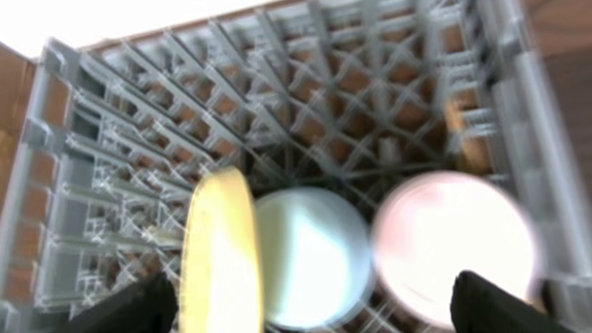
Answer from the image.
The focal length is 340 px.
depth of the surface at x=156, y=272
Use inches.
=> roughly 14.9 in
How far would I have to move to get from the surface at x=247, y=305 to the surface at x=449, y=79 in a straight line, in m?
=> roughly 0.294 m
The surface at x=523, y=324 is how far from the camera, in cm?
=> roughly 6.3 cm
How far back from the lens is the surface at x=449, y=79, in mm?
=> roughly 339 mm
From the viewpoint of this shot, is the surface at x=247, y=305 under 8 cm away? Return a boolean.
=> false
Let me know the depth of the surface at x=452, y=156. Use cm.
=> roughly 31.2 cm
